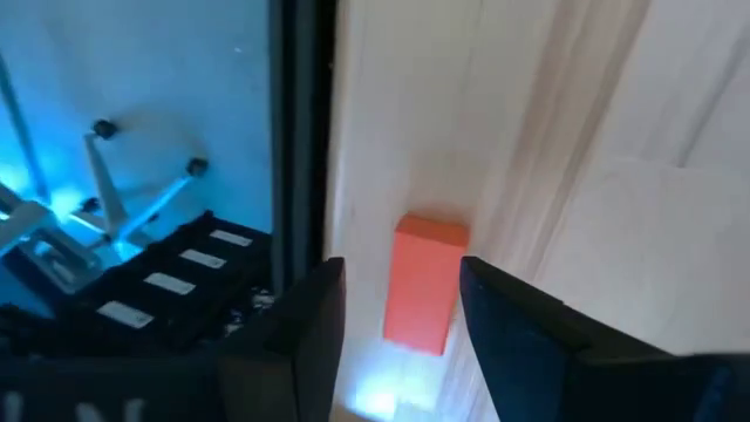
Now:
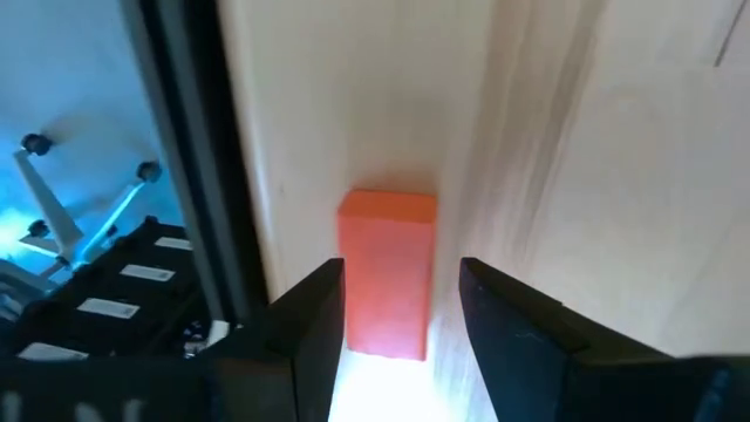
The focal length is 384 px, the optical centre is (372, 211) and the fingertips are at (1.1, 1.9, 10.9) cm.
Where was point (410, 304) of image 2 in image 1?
[440, 306]
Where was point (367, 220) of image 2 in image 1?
[416, 239]
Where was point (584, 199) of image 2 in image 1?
[581, 245]
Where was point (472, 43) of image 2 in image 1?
[510, 126]
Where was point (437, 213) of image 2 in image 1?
[469, 240]
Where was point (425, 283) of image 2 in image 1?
[454, 290]
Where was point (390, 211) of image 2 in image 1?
[434, 233]
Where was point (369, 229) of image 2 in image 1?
[417, 245]
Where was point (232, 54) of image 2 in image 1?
[335, 109]
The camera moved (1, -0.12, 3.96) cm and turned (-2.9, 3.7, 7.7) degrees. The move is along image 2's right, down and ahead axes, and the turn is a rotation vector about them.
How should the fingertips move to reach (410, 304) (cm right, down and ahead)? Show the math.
In image 1: (440, 306)
Lens distortion: small
Corrected for the turn = (440, 306) rotated by (2.9, -3.7, -7.7) degrees = (425, 277)
Shift in y = 277 - 304 = -27 px
Pixels from centre = 277 - 211 = 66 px
Depth = (focal length * move down - pixels from centre * move ahead) / shift = (384 * (-0.12) - 66 * 3.96) / (-27) = (-46.08 - 261.36) / (-27) = -307.44 / (-27) = 11.4 cm
Right of the camera = (x - centre x) * depth / focal length = (410 - 372) * 11.4 / 384 = 1.1 cm
Down from the camera = (y - centre y) * depth / focal length = (304 - 211) * 11.4 / 384 = 2.8 cm
From the fingertips = (right, down, depth) - fingertips = (1.1, 2.8, 11.4) - (1.1, 1.9, 10.9) = (0.0, 0.9, 0.5) cm
Is that point where the fingertips would close? maybe
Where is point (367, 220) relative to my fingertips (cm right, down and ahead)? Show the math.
In image 1: (416, 239)
Lens distortion: small
Corrected for the turn = (416, 239) rotated by (2.9, -3.7, -7.7) degrees = (393, 215)
Shift in x = 393 - 367 = 26 px
Pixels from centre = 393 - 372 = 21 px
Depth = (focal length * move right - pixels from centre * move ahead) / shift = (384 * 1 - 21 * 3.96) / 26 = (384 - 83.16) / 26 = 300.84 / 26 = 11.6 cm
Right of the camera = (x - centre x) * depth / focal length = (367 - 372) * 11.6 / 384 = -0.2 cm
Down from the camera = (y - centre y) * depth / focal length = (220 - 211) * 11.6 / 384 = 0.3 cm
From the fingertips = (right, down, depth) - fingertips = (-0.2, 0.3, 11.6) - (1.1, 1.9, 10.9) = (-1.3, -1.6, 0.7) cm
Is that point where the fingertips would close? maybe
